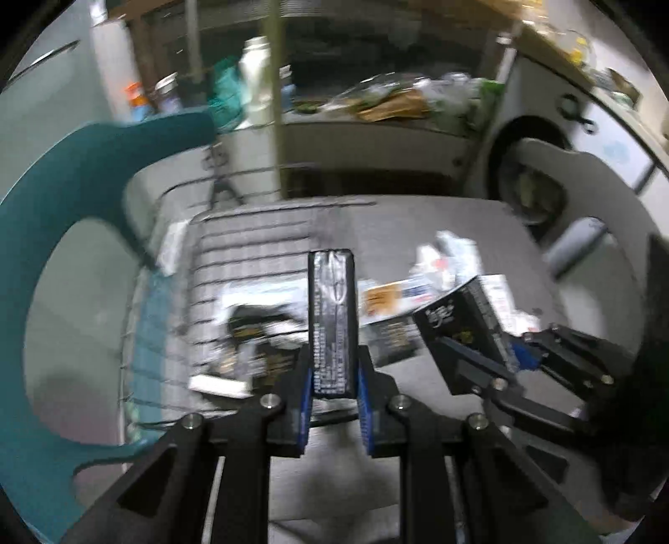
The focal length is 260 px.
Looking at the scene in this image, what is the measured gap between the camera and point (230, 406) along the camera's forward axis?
0.896 ft

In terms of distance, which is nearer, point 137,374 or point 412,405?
point 412,405

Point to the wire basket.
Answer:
[251, 251]

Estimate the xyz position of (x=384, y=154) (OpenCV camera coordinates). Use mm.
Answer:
(201, -512, 920)

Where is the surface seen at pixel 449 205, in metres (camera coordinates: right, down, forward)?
(0.245, -0.164, 0.486)

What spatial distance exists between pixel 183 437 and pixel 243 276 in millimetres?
343

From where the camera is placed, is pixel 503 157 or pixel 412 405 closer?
pixel 412 405

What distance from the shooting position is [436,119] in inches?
31.52

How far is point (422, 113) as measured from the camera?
0.786 meters

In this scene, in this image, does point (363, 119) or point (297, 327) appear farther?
point (363, 119)

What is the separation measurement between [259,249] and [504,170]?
872 millimetres

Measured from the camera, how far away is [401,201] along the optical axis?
483 millimetres

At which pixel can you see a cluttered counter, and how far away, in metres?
(397, 105), 0.787 metres

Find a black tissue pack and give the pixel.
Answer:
(333,322)

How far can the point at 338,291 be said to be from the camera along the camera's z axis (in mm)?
119

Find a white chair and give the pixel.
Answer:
[586, 184]

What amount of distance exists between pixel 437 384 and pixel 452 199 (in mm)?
389

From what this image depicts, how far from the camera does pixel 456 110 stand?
30.11 inches

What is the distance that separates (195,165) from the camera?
88.5cm

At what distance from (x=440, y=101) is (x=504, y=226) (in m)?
0.662

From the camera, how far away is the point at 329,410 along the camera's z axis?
27.4cm
